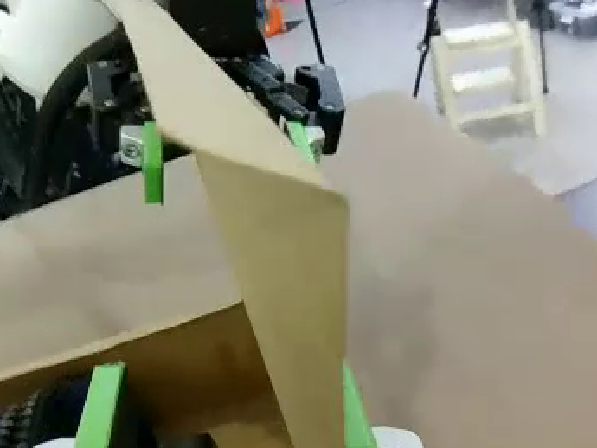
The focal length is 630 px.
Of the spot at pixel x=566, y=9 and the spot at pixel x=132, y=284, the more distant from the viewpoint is the spot at pixel x=566, y=9.
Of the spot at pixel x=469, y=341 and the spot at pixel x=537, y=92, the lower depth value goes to the spot at pixel x=469, y=341.
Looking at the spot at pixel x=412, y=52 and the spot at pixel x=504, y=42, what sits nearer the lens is the spot at pixel x=504, y=42.
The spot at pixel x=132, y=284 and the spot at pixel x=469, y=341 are 0.3 m apart.
